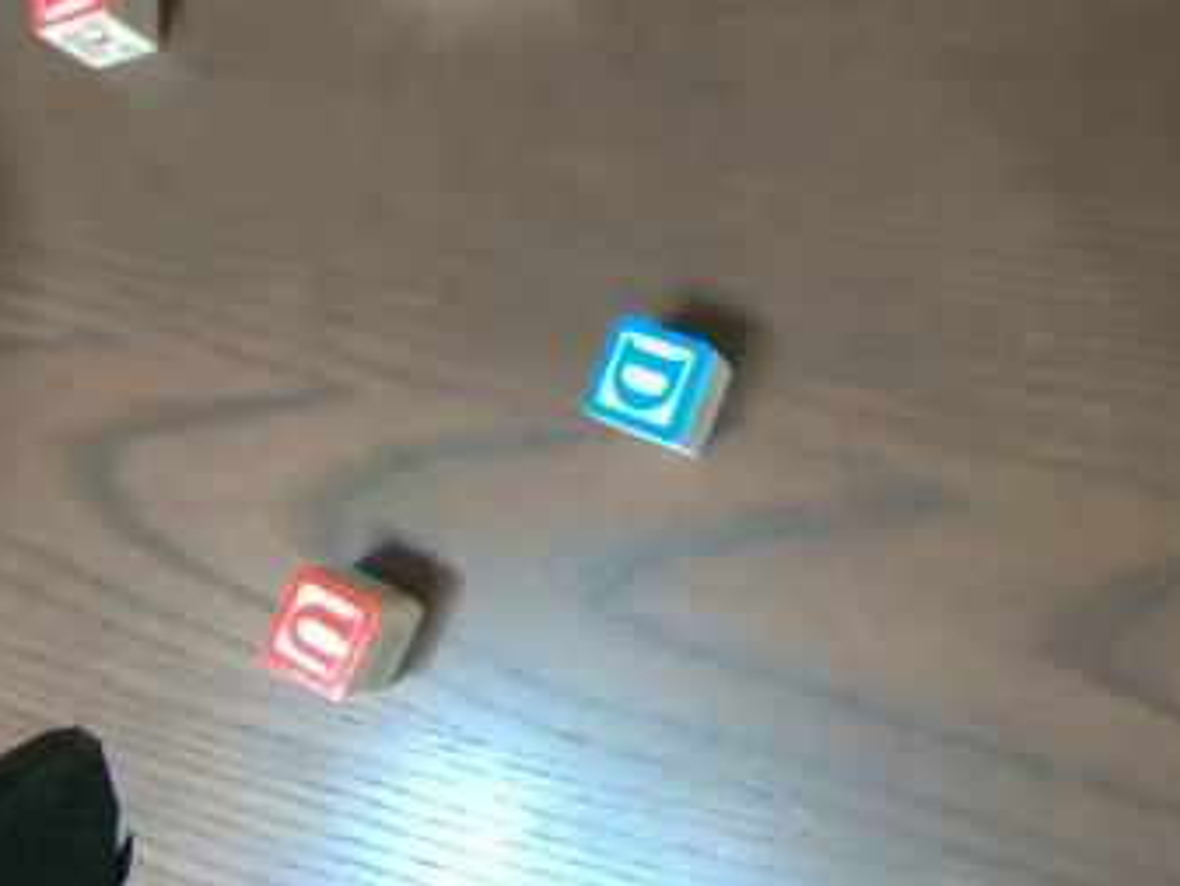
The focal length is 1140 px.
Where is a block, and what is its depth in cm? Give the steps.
Position in the image: (667, 379)
Edge pixels: (599, 360), (716, 407)
Size in the image = √((716 - 599)² + (407 - 360)²) = 126 px
Actual size ≈ 3.5 cm
Distance = focal length × actual size / size in the image = 1140 × 3.5 / 126 = 31.7 cm
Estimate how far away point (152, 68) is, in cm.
41.7
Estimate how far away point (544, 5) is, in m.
0.378
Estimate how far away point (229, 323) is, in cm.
39.2
